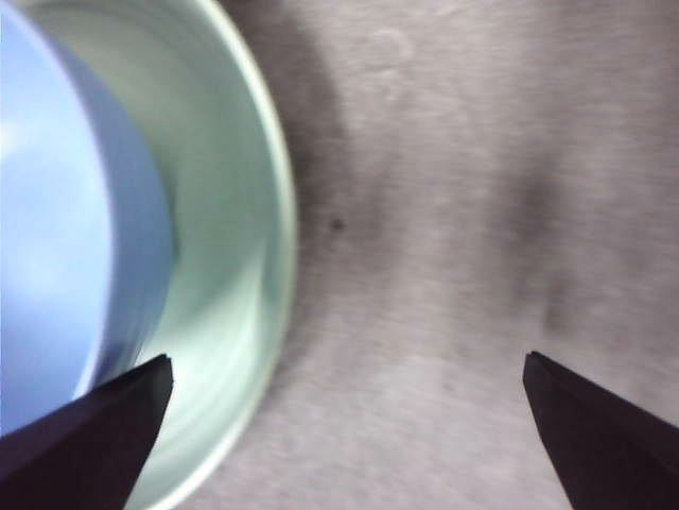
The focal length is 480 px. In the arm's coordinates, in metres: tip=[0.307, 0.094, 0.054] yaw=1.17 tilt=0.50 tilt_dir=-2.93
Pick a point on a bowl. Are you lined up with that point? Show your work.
Bowl: pixel (54, 213)
Where the gripper would land: (376, 351)
Gap right in the picture ≈ -0.108 m
Gap up in the picture ≈ 0.043 m
Picture right, in the arm's axes = (cos(yaw), sin(yaw)) = (cos(1.17), sin(1.17)) = (0.390, 0.921)
Picture up, in the arm's axes = (-sin(yaw), cos(yaw)) = (-0.921, 0.390)
Move = gap right × picture right + gap up × picture up = -0.108 × (0.390, 0.921) + 0.043 × (-0.921, 0.390) = (-0.082, -0.083) m
New position = tip + move = (0.307, 0.094) + (-0.082, -0.083) = (0.225, 0.011) m
Length of the move = √((-0.082)² + (-0.083)²) = 0.117 m
Lined up (within 0.02 m)? 0.117 ≥ 0.02, so no
